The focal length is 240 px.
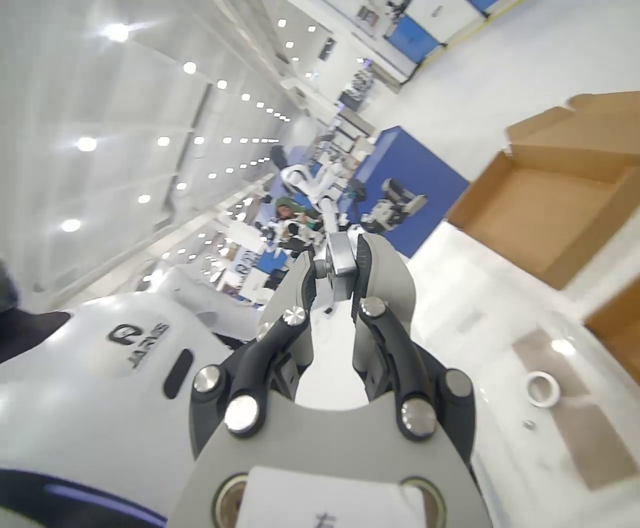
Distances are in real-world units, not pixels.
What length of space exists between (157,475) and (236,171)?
7.228 m

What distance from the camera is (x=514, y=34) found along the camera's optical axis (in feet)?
7.886

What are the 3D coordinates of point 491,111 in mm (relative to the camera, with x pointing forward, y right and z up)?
(2131, 1467, 1292)

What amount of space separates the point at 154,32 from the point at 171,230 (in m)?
3.640

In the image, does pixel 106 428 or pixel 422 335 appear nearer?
pixel 106 428

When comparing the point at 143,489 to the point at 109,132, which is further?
the point at 109,132

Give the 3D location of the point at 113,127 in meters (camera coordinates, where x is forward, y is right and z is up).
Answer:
(3.064, -3.031, 1.756)

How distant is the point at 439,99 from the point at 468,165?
77.17 inches

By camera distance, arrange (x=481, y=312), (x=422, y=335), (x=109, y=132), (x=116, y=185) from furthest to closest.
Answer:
(x=116, y=185), (x=109, y=132), (x=422, y=335), (x=481, y=312)

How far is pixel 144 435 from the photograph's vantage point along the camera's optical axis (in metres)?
0.215

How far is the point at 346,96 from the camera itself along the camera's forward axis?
5.458 m

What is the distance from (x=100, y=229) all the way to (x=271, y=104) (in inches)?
194.76

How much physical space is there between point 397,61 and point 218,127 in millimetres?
3922

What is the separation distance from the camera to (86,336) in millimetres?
245

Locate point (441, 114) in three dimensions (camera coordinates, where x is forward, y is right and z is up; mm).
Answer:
(3040, 1433, 1777)

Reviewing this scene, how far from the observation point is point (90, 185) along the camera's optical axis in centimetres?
322.3

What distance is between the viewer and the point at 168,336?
294mm

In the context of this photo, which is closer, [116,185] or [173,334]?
[173,334]

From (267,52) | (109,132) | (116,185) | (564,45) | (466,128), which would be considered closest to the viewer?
(564,45)

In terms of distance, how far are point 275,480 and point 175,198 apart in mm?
6440

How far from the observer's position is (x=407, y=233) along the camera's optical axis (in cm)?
168.3

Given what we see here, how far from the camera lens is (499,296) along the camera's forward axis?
481 mm

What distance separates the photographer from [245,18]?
3780 mm
